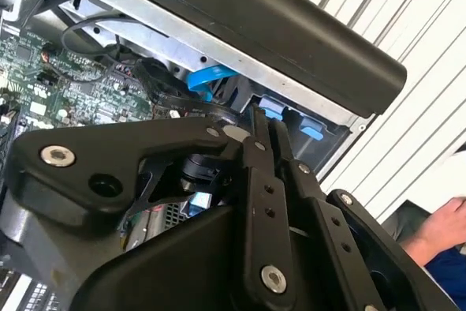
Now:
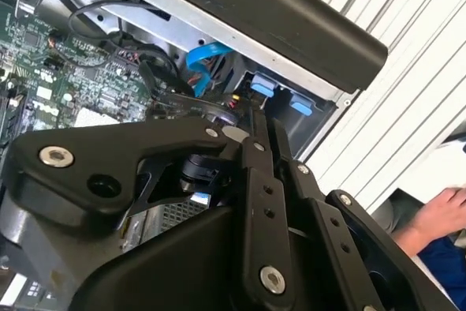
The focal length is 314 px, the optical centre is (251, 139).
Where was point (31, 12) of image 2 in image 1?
[17, 32]
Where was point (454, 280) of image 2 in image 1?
[461, 291]
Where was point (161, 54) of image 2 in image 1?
[160, 66]
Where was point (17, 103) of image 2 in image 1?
[9, 120]
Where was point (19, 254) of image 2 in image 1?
on the gripper
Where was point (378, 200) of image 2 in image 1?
[386, 211]
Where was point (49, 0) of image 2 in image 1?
[43, 14]
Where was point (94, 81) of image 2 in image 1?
[90, 96]
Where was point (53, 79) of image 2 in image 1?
[47, 94]
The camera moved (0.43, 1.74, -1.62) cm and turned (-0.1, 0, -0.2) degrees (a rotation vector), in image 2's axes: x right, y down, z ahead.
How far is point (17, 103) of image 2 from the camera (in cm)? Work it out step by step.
Same point in image 1: (9, 120)
Lens distortion: small
With the camera's turn undone = (9, 120) rotated by (0.1, 0, 0.2) degrees = (9, 119)
Parallax in y = 119 - 103 = 16 px
Pixels from centre = 119 - 139 = -20 px
Depth = (focal length · move down - pixels from centre · move ahead) / parallax = (314 · 1.74 - (-20) · (-1.62)) / 16 = (546.36 - 32.4) / 16 = 513.96 / 16 = 32.1 cm
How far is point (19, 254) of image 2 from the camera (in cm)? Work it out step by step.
Same point in image 1: it moves with the camera, so can't triangulate
Depth by eye ≈ 7.0 cm
